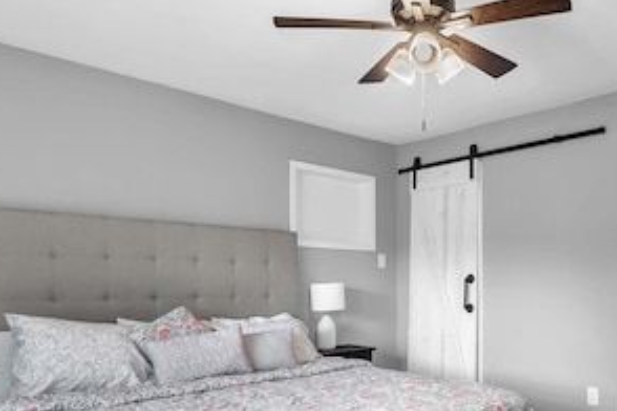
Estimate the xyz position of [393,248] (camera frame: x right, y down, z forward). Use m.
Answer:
(0.83, 0.41, 5.24)

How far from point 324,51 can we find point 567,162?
6.31 ft

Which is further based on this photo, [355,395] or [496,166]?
[496,166]

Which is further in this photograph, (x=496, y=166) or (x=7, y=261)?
(x=496, y=166)

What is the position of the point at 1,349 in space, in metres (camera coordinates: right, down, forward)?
(-1.44, 0.73, 3.05)

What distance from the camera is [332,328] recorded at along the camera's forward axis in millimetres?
4364

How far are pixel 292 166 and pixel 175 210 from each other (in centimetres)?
102

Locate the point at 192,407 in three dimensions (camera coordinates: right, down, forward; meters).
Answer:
(-0.49, 0.89, 2.51)

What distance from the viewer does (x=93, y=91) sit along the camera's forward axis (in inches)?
155

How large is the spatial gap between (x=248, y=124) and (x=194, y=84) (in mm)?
524

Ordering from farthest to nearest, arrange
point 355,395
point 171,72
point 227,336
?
point 171,72
point 227,336
point 355,395

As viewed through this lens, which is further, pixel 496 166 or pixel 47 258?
pixel 496 166

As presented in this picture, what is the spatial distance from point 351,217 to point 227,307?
157 cm

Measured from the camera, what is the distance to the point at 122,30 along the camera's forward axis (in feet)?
11.2

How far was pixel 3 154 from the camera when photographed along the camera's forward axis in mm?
3619

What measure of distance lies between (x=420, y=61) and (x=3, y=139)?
242cm

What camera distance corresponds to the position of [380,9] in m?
2.87

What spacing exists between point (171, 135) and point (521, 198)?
101 inches

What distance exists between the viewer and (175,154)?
4.17 meters

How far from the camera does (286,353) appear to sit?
11.3 feet

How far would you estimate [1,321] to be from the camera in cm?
334

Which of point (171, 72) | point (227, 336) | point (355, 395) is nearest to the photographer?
point (355, 395)

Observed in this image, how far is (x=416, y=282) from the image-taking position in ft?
16.4
